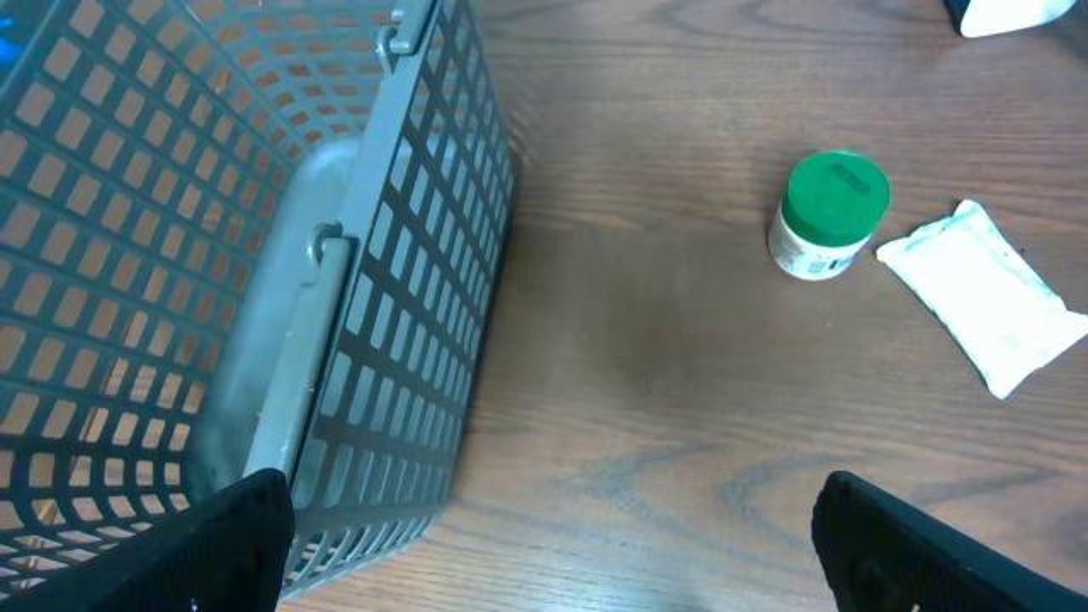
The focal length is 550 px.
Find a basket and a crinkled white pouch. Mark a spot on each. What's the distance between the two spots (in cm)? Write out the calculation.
Basket: at (259, 172), depth ≈ 49.9 cm
Crinkled white pouch: at (973, 279), depth ≈ 40.7 cm
Gap across the image ≈ 58.8 cm
Depth gap = 49.9 - 40.7 = 9.2 cm
Distance = √(gap across the image² + depth gap²) = √(58.8² + 9.2²) = 59.5 cm
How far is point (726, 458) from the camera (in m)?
0.403
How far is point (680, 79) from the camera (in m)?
0.524
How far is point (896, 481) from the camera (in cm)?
37.7
